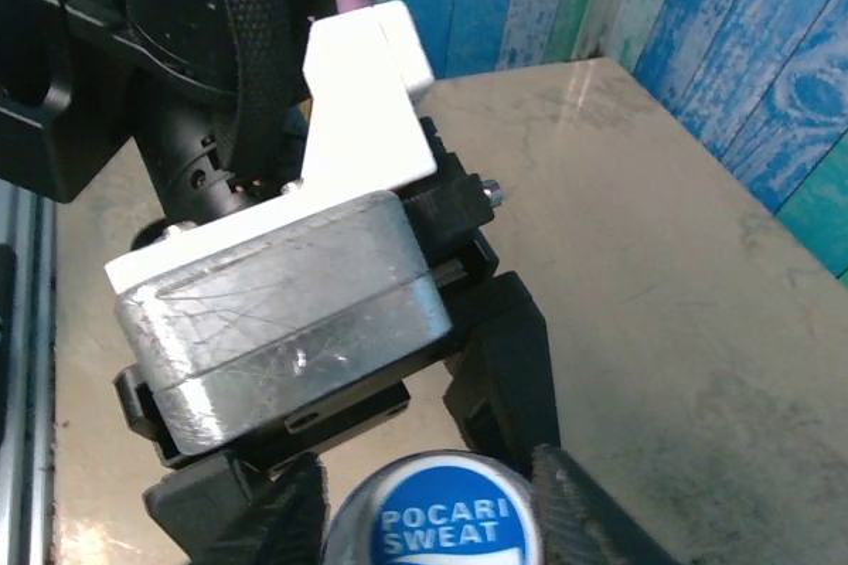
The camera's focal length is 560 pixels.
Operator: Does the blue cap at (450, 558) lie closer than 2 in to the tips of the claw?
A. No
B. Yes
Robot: B
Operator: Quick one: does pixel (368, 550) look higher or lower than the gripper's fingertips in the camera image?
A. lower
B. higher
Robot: A
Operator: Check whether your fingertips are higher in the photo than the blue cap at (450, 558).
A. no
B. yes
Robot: B
